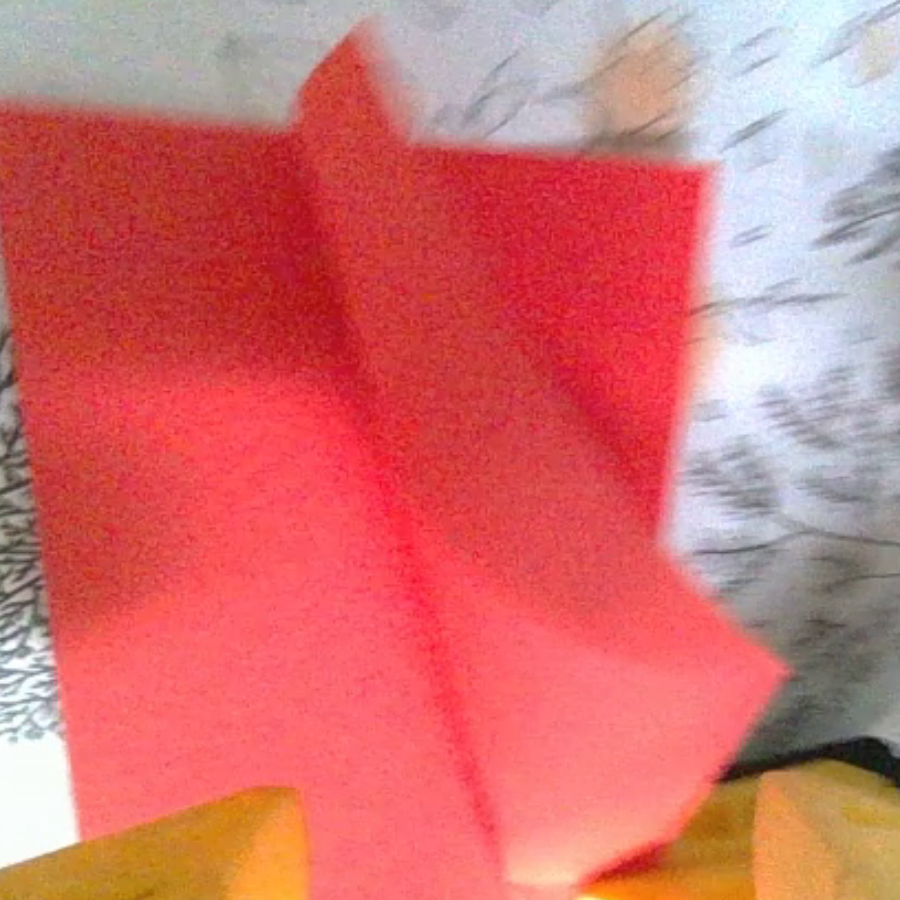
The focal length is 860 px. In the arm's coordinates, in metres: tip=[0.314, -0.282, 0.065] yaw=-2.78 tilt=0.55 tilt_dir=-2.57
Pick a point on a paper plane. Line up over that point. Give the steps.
Paper plane: at (351, 484)
Spot straight below the gripper: (373, 645)
Offset right in the image ≈ -0.002 m
Offset up in the image ≈ 0.026 m
Image right, in the arm's axes = (cos(yaw), sin(yaw)) = (cos(-2.78), sin(-2.78)) = (-0.935, -0.354)
Image up, in the arm's axes = (-sin(yaw), cos(yaw)) = (0.354, -0.935)
Move = offset right × image right + offset up × image up = -0.002 × (-0.935, -0.354) + 0.026 × (0.354, -0.935) = (0.011, -0.024) m
Goal = tip + move = (0.314, -0.282) + (0.011, -0.024) = (0.325, -0.306) m
Length of the move = √(0.011² + (-0.024)²) = 0.026 m
Already lined up (within 0.02 m)? 0.026 ≥ 0.02, so no
